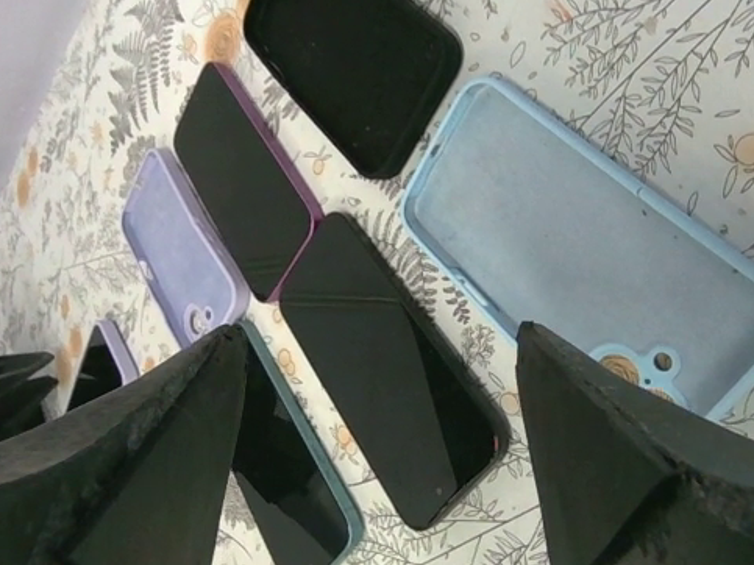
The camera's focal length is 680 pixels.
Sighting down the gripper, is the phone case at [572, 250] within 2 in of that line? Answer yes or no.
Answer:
No.
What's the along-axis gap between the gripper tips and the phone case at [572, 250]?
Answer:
7.9 cm.
